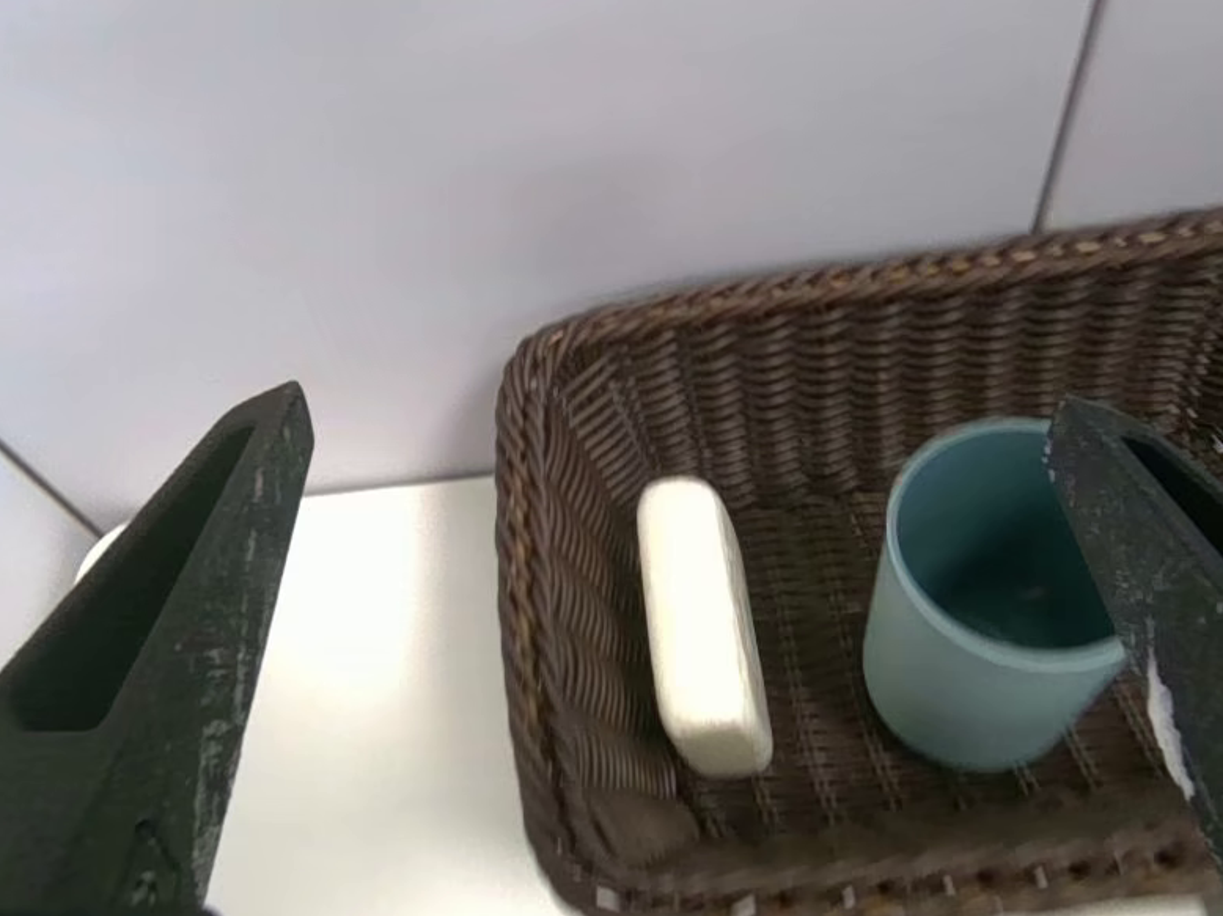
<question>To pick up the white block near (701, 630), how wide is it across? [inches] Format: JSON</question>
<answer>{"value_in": 1.3}</answer>
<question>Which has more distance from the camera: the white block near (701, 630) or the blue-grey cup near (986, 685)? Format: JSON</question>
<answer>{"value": "white block"}</answer>
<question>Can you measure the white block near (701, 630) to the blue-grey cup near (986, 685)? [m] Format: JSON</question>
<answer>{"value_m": 0.082}</answer>
